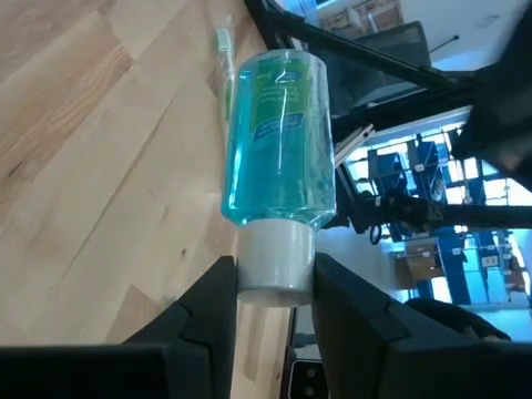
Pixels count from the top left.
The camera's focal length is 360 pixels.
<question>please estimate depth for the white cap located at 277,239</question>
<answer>About 0.097 m.</answer>
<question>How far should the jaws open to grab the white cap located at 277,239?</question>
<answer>About 0.021 m.</answer>
